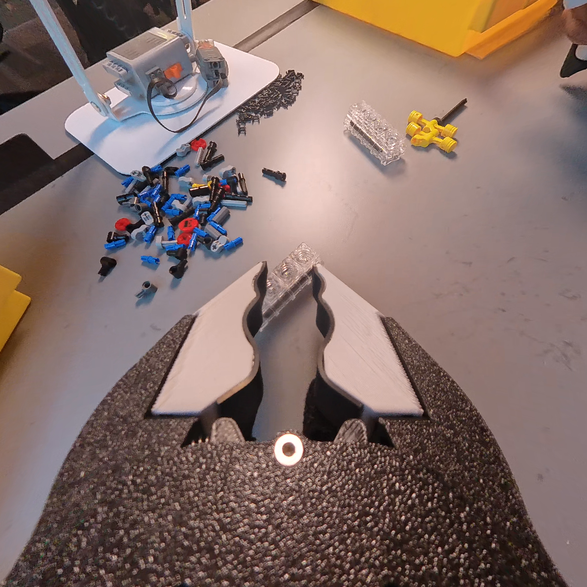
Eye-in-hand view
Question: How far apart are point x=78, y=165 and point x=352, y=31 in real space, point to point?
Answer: 0.375 m

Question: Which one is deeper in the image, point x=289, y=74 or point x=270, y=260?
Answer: Point x=289, y=74

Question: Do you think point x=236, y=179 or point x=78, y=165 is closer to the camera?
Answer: Point x=236, y=179

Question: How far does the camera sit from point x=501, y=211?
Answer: 0.191 m

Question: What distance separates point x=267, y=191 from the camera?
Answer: 0.222 m

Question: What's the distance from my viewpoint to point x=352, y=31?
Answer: 0.323 m

